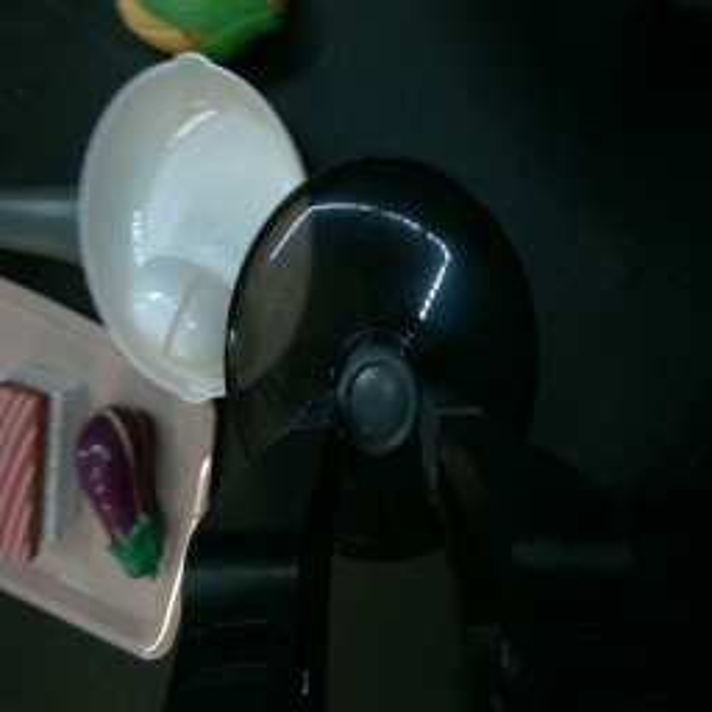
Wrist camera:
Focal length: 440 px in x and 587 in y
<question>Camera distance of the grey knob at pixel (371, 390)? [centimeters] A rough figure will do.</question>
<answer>13 cm</answer>
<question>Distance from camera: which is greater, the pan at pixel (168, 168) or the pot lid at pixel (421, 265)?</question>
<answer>The pan</answer>
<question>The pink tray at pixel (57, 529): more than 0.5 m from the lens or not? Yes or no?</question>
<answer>No</answer>
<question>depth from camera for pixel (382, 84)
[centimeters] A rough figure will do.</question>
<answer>26 cm</answer>
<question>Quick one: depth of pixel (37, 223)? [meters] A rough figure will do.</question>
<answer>0.28 m</answer>
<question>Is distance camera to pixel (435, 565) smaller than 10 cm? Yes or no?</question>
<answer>No</answer>
